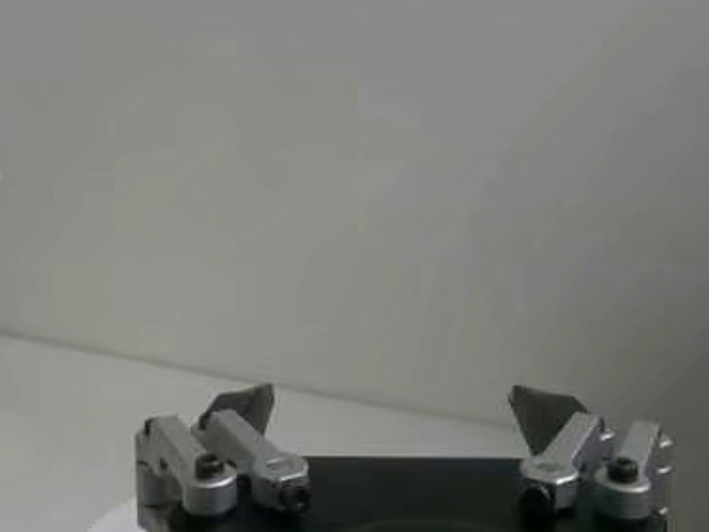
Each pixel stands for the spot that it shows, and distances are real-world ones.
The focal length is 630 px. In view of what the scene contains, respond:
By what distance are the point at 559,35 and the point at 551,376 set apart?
0.324m

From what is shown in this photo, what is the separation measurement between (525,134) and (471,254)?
12.3 cm

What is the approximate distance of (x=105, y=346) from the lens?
0.636m

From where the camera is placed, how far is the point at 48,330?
2.087ft

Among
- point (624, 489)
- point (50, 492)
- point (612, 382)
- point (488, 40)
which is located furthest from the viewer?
point (612, 382)

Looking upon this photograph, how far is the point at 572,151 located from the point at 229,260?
34.3 cm

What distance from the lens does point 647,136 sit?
1.898 feet

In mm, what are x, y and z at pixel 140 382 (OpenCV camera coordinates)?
(-193, 104, 574)

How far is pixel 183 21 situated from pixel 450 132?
0.272m

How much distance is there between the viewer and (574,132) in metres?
0.582

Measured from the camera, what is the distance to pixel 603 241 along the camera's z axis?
0.598 metres

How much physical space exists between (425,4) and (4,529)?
0.510 meters

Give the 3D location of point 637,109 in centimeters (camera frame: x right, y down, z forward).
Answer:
(26.2, -14.4, 57.5)

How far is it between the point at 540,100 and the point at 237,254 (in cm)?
32.2

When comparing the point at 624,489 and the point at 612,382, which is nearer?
the point at 624,489

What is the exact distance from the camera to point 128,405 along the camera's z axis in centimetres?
52.5

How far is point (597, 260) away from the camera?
60.1cm

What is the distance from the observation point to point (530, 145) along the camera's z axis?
58.6 centimetres

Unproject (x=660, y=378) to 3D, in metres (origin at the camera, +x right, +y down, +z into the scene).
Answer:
(0.302, 0.111, 0.618)

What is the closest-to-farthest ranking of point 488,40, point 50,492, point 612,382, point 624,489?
1. point 624,489
2. point 50,492
3. point 488,40
4. point 612,382

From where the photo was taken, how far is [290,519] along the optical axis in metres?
0.142

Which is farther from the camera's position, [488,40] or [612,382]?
[612,382]

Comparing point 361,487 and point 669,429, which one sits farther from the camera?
point 669,429
